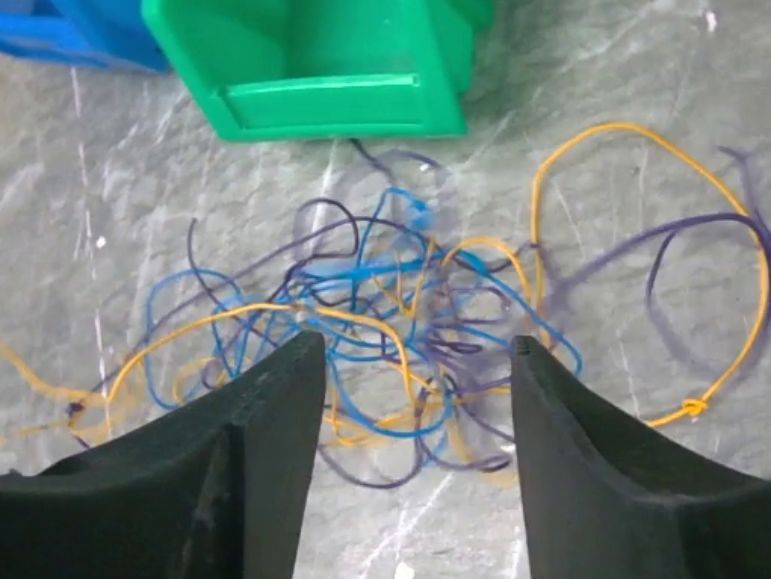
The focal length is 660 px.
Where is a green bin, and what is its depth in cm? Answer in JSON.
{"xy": [318, 8], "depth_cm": 31.8}
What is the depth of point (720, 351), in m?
0.246
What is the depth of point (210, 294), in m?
0.339
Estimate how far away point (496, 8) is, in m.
0.284
